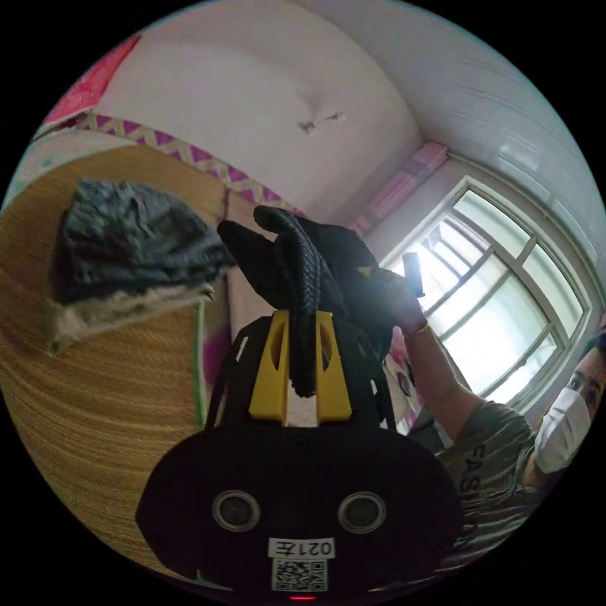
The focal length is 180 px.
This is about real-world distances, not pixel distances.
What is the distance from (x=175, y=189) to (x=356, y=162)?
1980mm

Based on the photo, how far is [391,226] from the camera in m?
1.936

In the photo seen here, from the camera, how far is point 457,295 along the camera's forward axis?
4.818ft

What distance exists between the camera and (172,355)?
28.7 centimetres

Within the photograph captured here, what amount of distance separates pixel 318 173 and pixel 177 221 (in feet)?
6.411

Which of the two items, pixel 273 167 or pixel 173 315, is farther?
pixel 273 167

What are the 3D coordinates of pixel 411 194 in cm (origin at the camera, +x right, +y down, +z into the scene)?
(134.3, -145.1, 176.9)

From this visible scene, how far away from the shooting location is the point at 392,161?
1.712 metres

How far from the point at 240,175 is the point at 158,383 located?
1.960 m

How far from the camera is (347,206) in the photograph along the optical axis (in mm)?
2143

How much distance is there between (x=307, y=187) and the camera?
1.810 metres

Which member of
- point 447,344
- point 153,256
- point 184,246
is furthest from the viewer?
point 447,344

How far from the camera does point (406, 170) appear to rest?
165.5 centimetres

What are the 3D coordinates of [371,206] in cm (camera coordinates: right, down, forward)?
(82.6, -128.6, 195.7)

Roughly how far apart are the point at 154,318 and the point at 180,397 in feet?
0.574

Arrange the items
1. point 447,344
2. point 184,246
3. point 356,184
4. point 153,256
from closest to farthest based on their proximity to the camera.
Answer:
point 153,256
point 184,246
point 447,344
point 356,184

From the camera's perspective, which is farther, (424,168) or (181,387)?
(424,168)

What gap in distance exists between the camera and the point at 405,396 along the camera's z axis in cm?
96.6

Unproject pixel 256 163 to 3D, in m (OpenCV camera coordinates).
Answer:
(-0.506, -1.469, 1.420)

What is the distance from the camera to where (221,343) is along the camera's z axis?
1.375ft

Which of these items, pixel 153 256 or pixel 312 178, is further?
pixel 312 178

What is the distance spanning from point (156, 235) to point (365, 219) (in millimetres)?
2265

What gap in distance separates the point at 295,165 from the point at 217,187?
89.8cm
